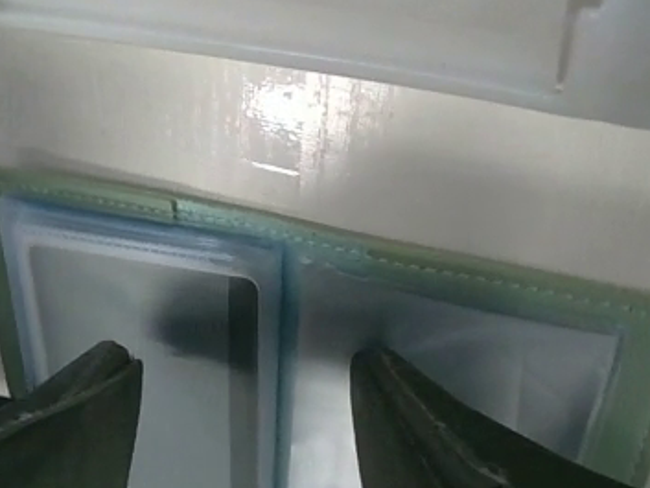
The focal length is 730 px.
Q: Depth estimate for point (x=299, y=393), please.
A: 6.5 inches.
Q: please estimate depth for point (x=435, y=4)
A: 3.5 inches.
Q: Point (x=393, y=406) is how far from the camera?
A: 4.4 inches.
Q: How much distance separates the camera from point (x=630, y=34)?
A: 2.9 inches.
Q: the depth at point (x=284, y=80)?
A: 5.5 inches.
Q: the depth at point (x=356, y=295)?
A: 5.9 inches.
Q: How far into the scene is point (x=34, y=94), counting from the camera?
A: 6.4 inches.
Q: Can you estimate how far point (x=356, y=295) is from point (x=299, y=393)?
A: 1.2 inches.
